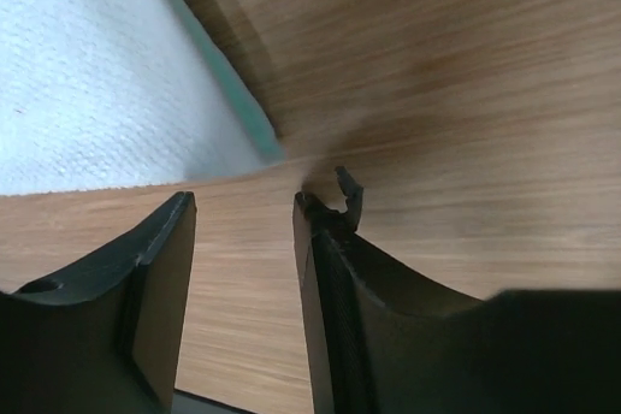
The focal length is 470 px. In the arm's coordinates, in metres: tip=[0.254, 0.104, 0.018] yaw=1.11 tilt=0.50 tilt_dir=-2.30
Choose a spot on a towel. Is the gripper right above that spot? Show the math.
Towel: at (40, 61)
Going straight down, the gripper lands at: (256, 183)
Error right in the image ≈ -0.081 m
Error up in the image ≈ 0.026 m
Image right, in the arm's axes = (cos(yaw), sin(yaw)) = (cos(1.11), sin(1.11)) = (0.445, 0.896)
Image up, in the arm's axes = (-sin(yaw), cos(yaw)) = (-0.896, 0.445)
Move = error right × image right + error up × image up = -0.081 × (0.445, 0.896) + 0.026 × (-0.896, 0.445) = (-0.059, -0.061) m
New position = tip + move = (0.254, 0.104) + (-0.059, -0.061) = (0.195, 0.043) m
Length of the move = √((-0.059)² + (-0.061)²) = 0.085 m
Lined up (within 0.02 m)? 0.085 ≥ 0.02, so no
